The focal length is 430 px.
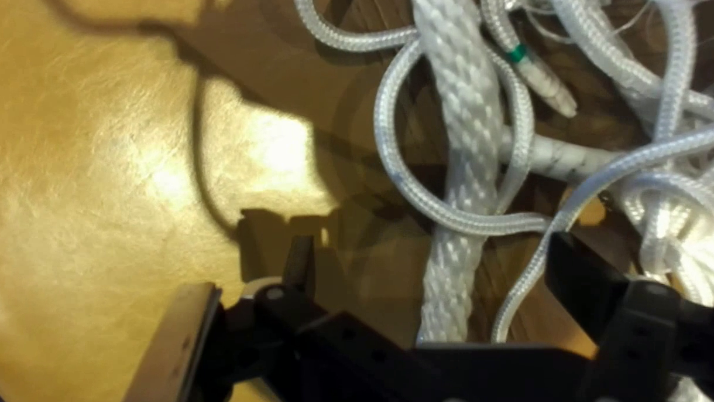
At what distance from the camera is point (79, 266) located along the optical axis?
17.8 cm

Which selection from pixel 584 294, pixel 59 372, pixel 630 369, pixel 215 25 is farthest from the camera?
pixel 59 372

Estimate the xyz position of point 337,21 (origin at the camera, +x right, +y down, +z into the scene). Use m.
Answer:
(-0.007, -0.063, 0.151)

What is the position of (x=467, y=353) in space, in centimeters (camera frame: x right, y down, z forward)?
(2.4, 3.3, 9.2)

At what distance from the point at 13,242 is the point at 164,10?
0.372ft

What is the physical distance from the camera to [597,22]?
13.6cm

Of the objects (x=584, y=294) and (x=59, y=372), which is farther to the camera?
(x=59, y=372)

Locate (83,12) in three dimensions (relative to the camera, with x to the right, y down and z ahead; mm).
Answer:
(-99, -68, 156)

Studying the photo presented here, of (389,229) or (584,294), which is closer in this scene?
(584,294)

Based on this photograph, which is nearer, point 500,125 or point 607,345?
point 607,345

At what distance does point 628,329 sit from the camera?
0.09 metres

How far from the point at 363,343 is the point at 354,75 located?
10.0 cm

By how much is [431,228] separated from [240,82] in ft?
0.30

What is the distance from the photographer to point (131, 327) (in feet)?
0.60

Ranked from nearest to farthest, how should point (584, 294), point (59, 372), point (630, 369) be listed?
point (630, 369) < point (584, 294) < point (59, 372)

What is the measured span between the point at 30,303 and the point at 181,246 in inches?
2.81

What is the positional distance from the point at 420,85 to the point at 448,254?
6.3 centimetres

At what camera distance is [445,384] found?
0.07 meters

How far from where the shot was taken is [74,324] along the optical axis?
0.18 m

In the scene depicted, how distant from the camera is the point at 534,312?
174mm

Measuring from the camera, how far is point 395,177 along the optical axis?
5.96 inches

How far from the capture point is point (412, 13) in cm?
14.9

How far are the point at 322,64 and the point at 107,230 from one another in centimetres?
10.9
